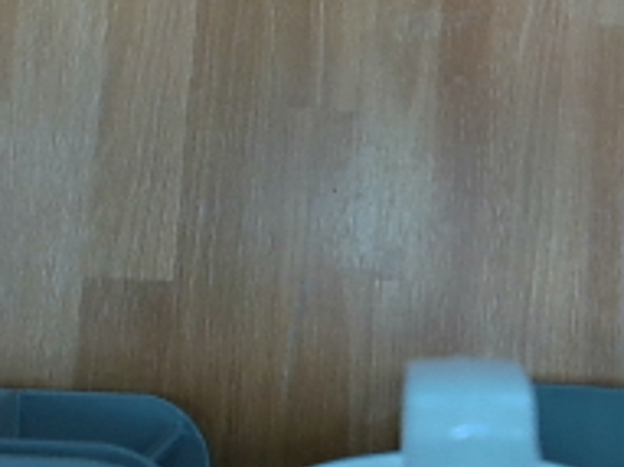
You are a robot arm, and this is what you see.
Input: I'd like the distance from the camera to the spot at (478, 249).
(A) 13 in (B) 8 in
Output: A
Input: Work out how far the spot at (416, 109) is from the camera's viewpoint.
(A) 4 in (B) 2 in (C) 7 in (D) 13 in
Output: D
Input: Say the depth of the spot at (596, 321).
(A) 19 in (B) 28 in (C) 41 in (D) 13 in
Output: D
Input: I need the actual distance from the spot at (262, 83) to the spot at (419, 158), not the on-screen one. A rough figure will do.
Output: 2 in
